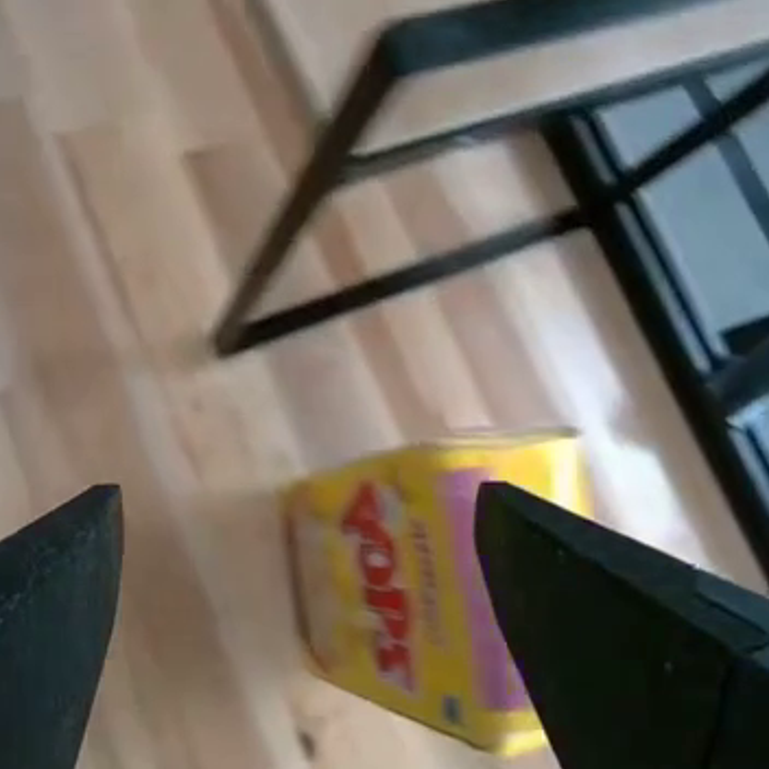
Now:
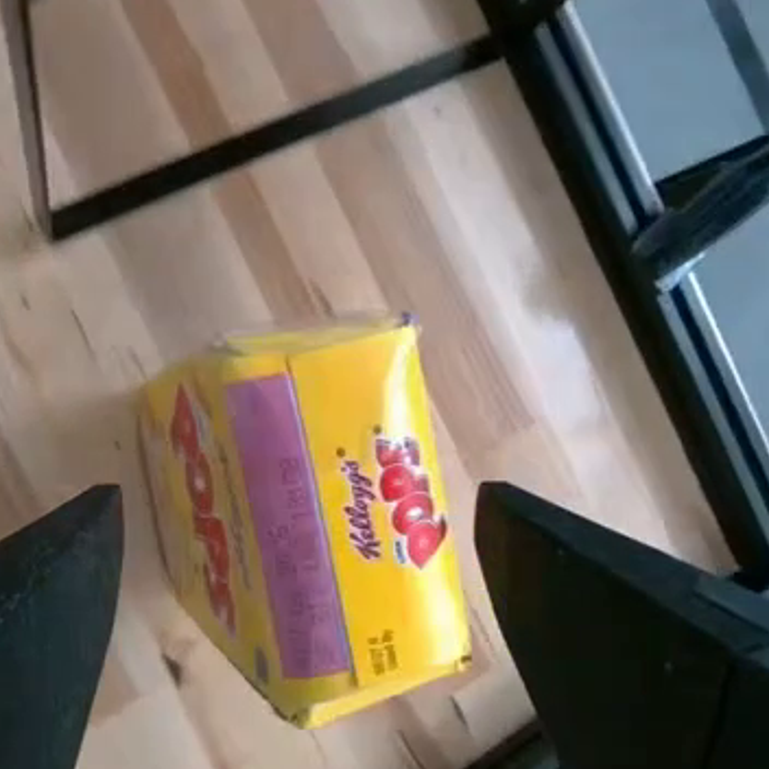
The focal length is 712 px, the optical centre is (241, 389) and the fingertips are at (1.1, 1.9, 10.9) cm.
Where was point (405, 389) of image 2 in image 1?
[575, 486]
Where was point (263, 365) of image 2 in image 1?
[467, 459]
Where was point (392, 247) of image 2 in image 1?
[498, 377]
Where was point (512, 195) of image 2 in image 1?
[597, 340]
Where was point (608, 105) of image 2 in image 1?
[680, 270]
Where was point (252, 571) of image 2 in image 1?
[447, 627]
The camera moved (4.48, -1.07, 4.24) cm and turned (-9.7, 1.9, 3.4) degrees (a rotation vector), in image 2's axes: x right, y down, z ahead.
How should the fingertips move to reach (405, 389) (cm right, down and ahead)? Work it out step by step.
In image 1: (575, 486)
Lens distortion: small
Corrected for the turn = (575, 486) rotated by (9.7, -1.9, -3.4) degrees = (546, 346)
Disparity in x = 546 − 405 = 141 px
Pixels from centre = 546 − 241 = 305 px
Depth = (focal length × move right − pixels from centre × move ahead) / disparity = (712 × 4.48 − 305 × 4.24) / 141 = (3189.76 − 1293.2) / 141 = 1896.56 / 141 = 13.5 cm
Right of the camera = (x − centre x) × depth / focal length = (405 − 241) × 13.5 / 712 = 3.1 cm
Down from the camera = (y − centre y) × depth / focal length = (389 − 389) × 13.5 / 712 = 0.0 cm
From the fingertips = (right, down, depth) − fingertips = (3.1, 0.0, 13.5) − (1.1, 1.9, 10.9) = (2.0, -1.9, 2.6) cm
Between the fingers? no
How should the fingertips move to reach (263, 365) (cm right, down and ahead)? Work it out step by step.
In image 1: (467, 459)
Lens distortion: small
Corrected for the turn = (467, 459) rotated by (9.7, -1.9, -3.4) degrees = (441, 325)
Disparity in x = 441 − 263 = 178 px
Pixels from centre = 441 − 241 = 200 px
Depth = (focal length × move right − pixels from centre × move ahead) / disparity = (712 × 4.48 − 200 × 4.24) / 178 = (3189.76 − 848) / 178 = 2341.76 / 178 = 13.2 cm
Right of the camera = (x − centre x) × depth / focal length = (263 − 241) × 13.2 / 712 = 0.4 cm
Down from the camera = (y − centre y) × depth / focal length = (365 − 389) × 13.2 / 712 = -0.4 cm
From the fingertips = (right, down, depth) − fingertips = (0.4, -0.4, 13.2) − (1.1, 1.9, 10.9) = (-0.7, -2.3, 2.3) cm
Between the fingers? no
